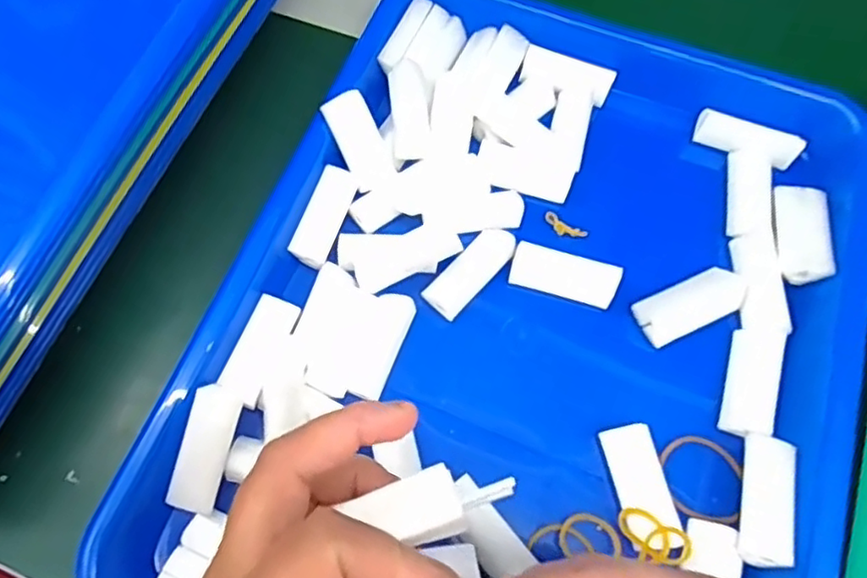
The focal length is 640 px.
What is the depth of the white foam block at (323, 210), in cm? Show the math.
Endpoints: (346, 170), (303, 264)
Real span ~ 4.8 cm
Span in the image = sqrt((346 - 303)**2 + (264 - 170)**2) = 103 px
Depth = focal length * real span / span in the image = 640 * 4.8 / 103 = 29.8 cm
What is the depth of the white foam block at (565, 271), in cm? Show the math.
Endpoints: (512, 260), (617, 290)
Real span ~ 4.9 cm
Span in the image = sqrt((617 - 512)**2 + (290 - 260)**2) = 109 px
Depth = focal length * real span / span in the image = 640 * 4.9 / 109 = 28.8 cm
